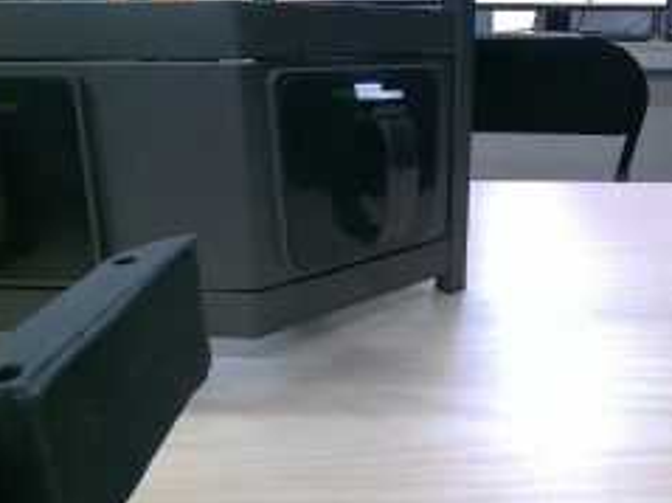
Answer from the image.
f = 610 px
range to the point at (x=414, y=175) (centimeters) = 21.7
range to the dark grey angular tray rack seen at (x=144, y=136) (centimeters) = 21.3
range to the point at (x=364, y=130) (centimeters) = 21.5
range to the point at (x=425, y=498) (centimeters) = 16.3
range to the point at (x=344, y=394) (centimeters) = 21.4
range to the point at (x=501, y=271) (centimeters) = 31.7
